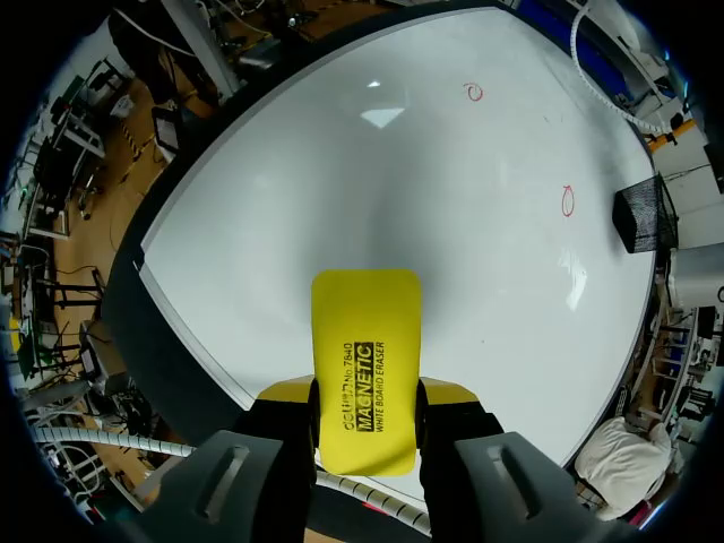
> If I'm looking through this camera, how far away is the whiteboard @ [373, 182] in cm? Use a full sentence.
In this image, the depth of the whiteboard @ [373, 182] is roughly 17.5 centimeters.
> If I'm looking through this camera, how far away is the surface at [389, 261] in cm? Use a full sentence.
The image puts the surface at [389, 261] at a depth of 17.3 centimeters.
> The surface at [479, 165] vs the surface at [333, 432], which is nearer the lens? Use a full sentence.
Of the surface at [479, 165] and the surface at [333, 432], the shallower in depth is the surface at [333, 432].
